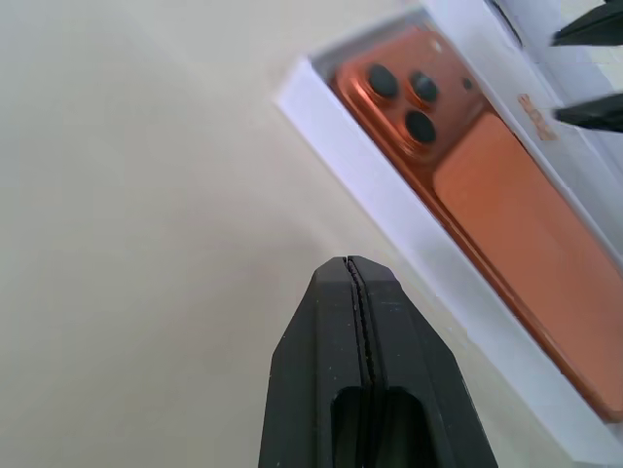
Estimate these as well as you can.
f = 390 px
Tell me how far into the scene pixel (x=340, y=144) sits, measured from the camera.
12.7 cm
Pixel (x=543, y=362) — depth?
11.7 cm
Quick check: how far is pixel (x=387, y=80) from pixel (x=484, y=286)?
7.2 cm
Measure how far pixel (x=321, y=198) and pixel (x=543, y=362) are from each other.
8.7 cm
